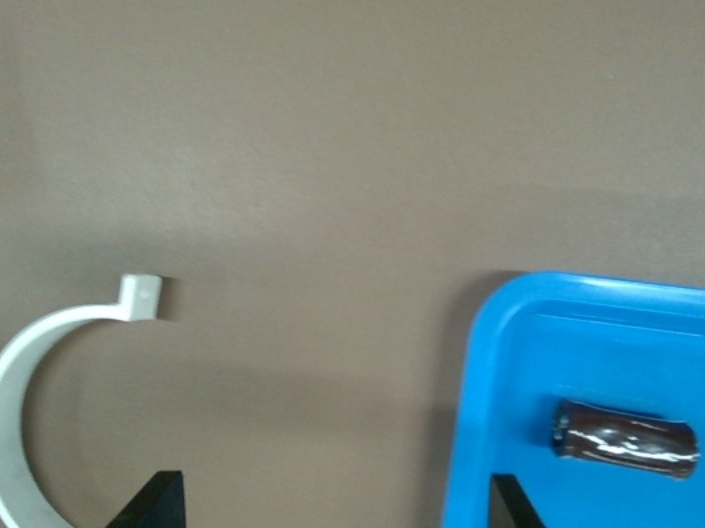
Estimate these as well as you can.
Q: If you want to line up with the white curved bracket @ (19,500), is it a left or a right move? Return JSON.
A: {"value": "left"}
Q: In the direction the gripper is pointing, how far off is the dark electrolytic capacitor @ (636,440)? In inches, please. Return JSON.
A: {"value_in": 3.3}
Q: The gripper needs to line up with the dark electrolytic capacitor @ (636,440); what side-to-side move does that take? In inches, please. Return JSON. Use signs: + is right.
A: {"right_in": 5.5}
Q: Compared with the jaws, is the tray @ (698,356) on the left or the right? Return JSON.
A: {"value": "right"}
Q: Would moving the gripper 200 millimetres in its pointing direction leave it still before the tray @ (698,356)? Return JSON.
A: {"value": false}
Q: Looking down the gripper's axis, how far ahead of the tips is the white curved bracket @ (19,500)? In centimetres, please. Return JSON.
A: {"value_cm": 13.5}
